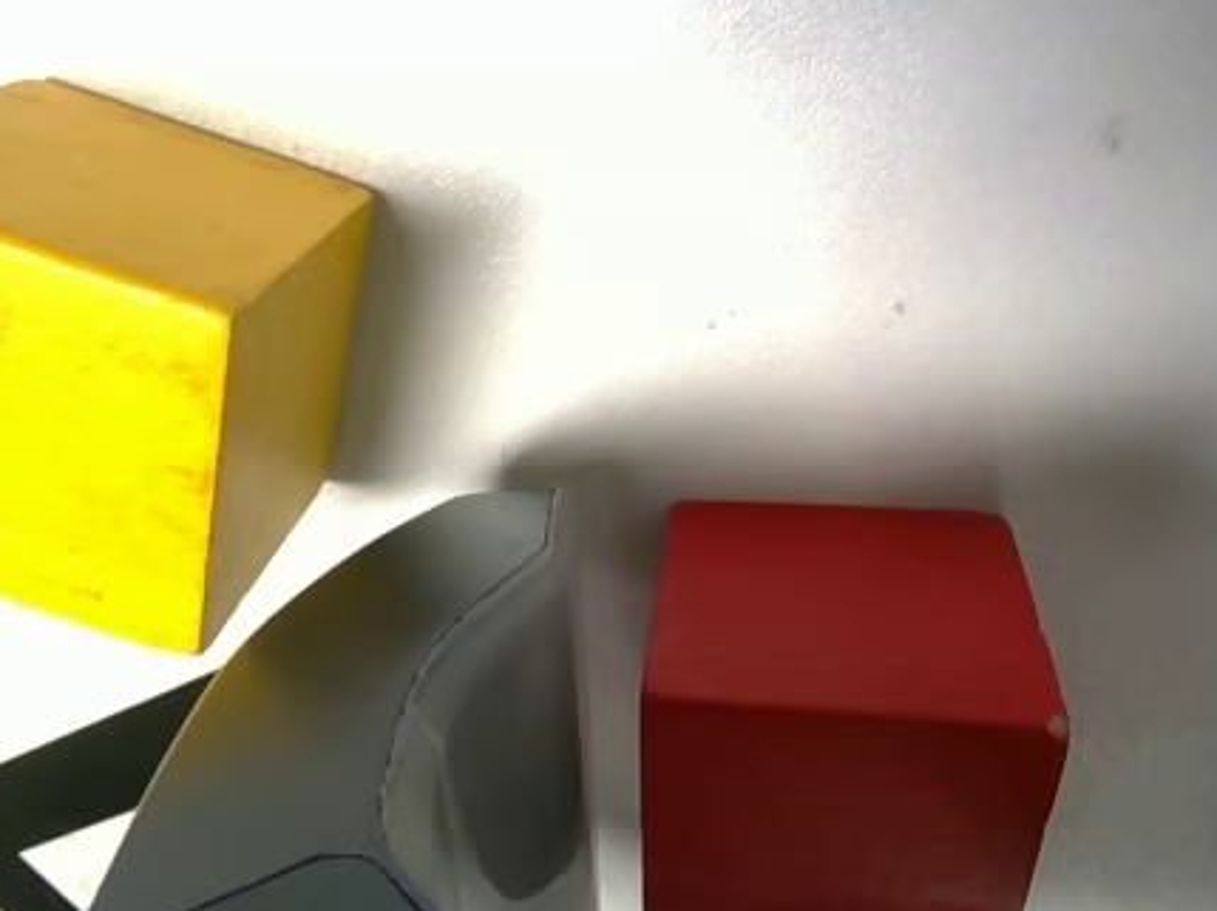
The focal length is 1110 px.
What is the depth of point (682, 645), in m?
0.115
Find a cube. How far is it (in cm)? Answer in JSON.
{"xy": [852, 727], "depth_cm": 10.6}
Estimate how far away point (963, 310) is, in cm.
12.0
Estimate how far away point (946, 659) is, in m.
0.110
